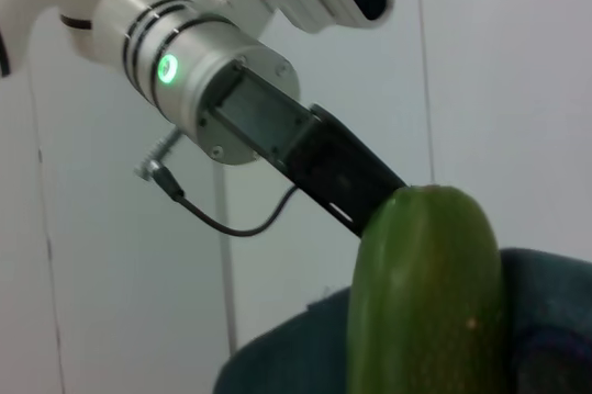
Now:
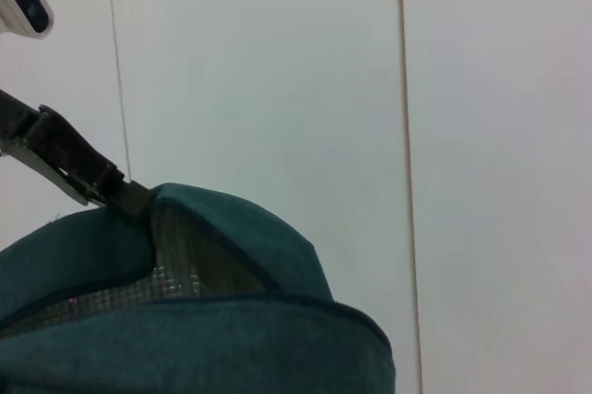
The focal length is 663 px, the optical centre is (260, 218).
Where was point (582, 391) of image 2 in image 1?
out of view
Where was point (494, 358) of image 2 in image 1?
out of view
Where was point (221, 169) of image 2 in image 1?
[571, 210]
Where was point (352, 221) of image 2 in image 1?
out of view
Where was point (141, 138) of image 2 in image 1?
[461, 166]
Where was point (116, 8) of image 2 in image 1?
[437, 16]
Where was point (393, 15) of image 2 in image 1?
out of view
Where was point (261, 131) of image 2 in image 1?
out of view
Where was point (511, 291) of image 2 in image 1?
out of view
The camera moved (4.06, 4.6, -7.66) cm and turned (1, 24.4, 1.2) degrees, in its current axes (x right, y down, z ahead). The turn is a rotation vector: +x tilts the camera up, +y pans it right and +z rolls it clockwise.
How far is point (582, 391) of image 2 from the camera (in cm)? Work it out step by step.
In image 1: out of view, so can't triangulate
Estimated depth ≈ 41.5 cm
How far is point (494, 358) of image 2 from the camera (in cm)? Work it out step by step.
In image 1: out of view, so can't triangulate
Estimated depth ≈ 45.2 cm
